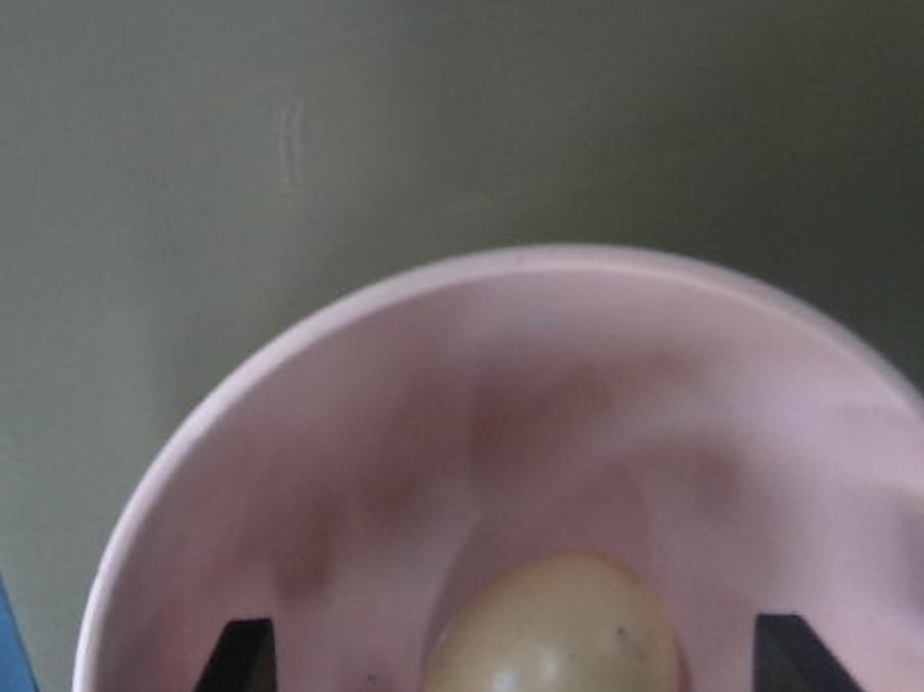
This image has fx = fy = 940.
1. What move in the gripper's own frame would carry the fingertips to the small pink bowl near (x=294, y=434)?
left 35 mm, up 41 mm and back 10 mm
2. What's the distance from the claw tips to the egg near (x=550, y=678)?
11 mm
